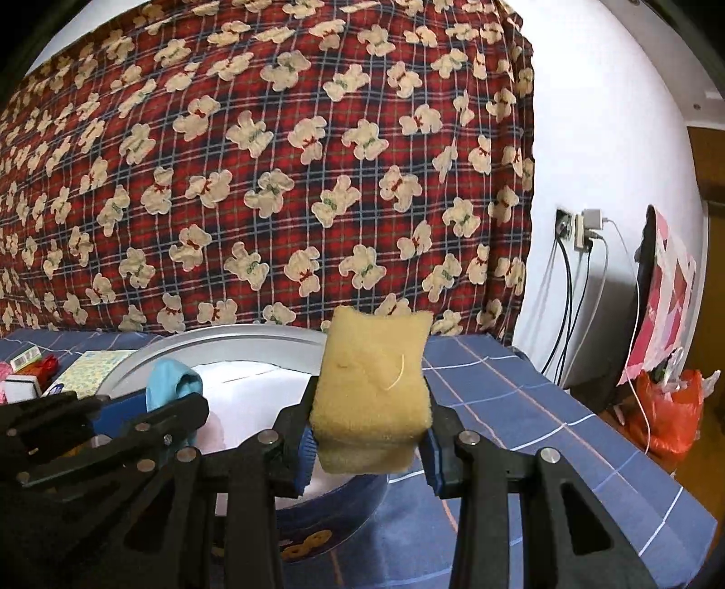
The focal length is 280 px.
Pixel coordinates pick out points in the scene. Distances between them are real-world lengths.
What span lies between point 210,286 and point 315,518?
39.2 cm

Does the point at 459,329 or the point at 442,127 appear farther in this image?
the point at 459,329

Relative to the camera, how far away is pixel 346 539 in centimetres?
13.9

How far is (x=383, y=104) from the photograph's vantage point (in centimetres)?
36.9

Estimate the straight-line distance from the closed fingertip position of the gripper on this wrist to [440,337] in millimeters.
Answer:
406

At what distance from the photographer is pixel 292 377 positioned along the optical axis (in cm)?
32.7

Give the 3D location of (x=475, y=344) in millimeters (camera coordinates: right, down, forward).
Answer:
(201, 59, 483)

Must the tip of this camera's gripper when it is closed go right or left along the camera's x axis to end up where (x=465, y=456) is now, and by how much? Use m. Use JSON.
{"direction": "right", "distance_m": 0.028}

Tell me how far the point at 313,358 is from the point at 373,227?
0.748 feet

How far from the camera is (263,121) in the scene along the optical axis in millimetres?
329

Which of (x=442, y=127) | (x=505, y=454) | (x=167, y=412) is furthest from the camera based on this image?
(x=442, y=127)

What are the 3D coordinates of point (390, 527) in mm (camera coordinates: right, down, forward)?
(18, 151, 152)

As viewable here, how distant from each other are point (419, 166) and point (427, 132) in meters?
0.07

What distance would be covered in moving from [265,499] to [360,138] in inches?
18.16

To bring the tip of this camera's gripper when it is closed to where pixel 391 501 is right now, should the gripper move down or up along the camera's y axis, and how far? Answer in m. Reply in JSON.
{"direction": "down", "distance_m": 0.107}

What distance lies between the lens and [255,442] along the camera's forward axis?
7.4 centimetres

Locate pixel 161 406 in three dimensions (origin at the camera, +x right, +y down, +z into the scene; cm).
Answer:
(-9.3, 4.3, 9.7)

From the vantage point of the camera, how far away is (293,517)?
10.3 cm

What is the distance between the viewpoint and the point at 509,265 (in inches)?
18.71

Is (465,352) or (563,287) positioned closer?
(465,352)

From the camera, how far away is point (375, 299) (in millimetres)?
469

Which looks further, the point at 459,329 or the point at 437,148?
the point at 459,329

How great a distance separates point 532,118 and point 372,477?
62.7cm

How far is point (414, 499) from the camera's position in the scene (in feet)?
0.58

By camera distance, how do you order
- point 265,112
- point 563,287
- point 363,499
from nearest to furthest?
point 363,499 → point 265,112 → point 563,287

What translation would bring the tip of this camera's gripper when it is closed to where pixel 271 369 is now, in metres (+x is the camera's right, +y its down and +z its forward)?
(-0.121, 0.036, 0.206)

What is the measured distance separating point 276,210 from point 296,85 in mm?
213
